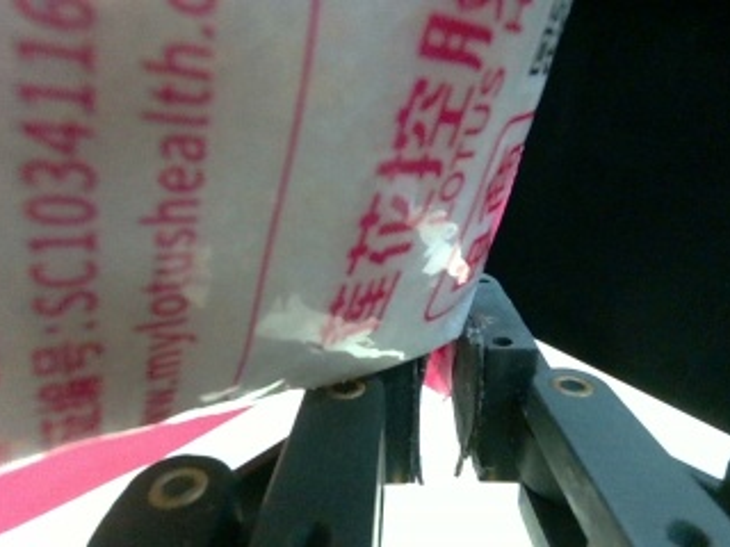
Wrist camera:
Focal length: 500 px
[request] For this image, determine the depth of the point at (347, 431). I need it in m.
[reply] That's 0.063m.
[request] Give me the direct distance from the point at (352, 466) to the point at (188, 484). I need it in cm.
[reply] 1.9cm
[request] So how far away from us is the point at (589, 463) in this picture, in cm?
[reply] 5.5cm or so.
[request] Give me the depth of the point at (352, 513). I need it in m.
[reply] That's 0.050m.
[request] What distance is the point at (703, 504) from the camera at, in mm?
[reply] Looks like 48mm.
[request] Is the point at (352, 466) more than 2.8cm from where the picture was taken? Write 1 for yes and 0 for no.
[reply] 1
